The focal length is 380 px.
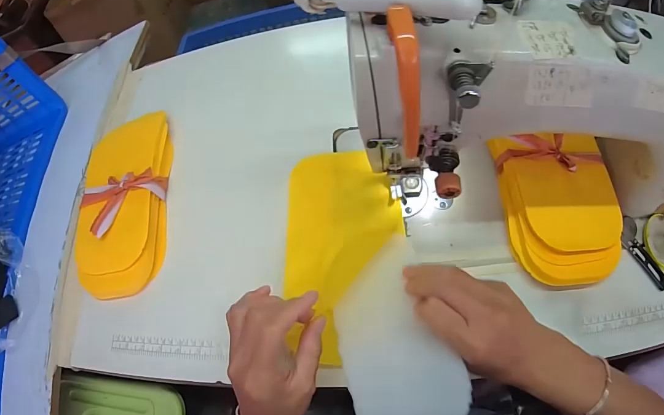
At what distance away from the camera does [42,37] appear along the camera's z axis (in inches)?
54.20

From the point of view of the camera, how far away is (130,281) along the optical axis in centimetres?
39.3

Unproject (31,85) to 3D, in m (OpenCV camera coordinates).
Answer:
(-0.560, -0.256, 0.529)

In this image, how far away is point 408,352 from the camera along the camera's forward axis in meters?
0.26

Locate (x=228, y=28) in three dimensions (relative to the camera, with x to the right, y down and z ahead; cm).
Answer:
(-34.0, -63.9, 118.8)

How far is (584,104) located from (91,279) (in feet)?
1.73

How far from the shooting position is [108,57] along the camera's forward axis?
66.2 cm

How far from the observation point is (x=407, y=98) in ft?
0.62

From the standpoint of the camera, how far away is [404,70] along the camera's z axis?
0.18 m

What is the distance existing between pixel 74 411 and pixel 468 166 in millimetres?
687

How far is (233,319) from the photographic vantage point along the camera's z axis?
0.27 metres

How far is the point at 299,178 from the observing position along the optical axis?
418 mm

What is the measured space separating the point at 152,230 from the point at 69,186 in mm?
235

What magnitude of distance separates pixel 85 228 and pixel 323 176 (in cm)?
30.9

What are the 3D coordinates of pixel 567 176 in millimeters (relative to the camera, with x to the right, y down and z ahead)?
(242, -37, 332)

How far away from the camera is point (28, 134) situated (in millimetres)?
604
